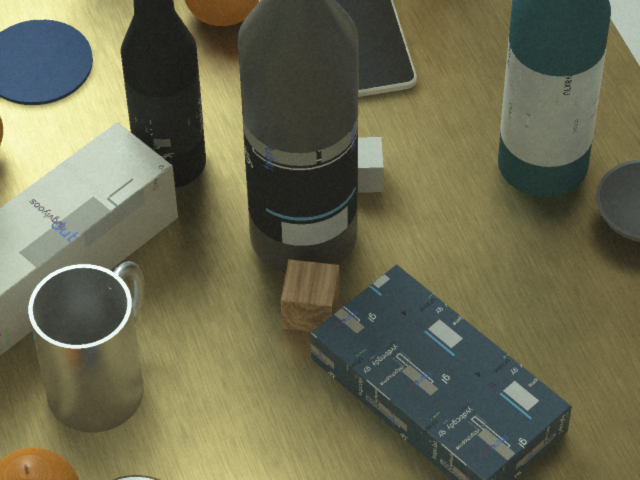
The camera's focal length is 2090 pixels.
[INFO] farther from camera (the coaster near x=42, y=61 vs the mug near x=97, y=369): The coaster
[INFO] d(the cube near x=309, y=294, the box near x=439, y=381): 0.4 feet
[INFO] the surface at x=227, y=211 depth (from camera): 5.6 feet
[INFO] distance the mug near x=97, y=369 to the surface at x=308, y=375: 0.6 feet
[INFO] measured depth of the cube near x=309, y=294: 5.3 feet
